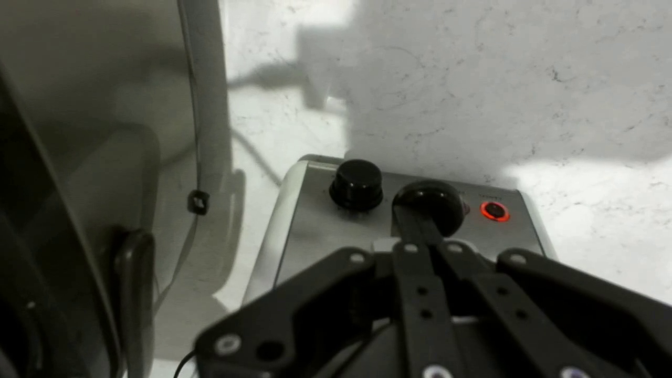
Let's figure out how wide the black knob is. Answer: 0.028 metres
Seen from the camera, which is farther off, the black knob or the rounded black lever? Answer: the black knob
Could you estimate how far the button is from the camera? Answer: 0.215 metres
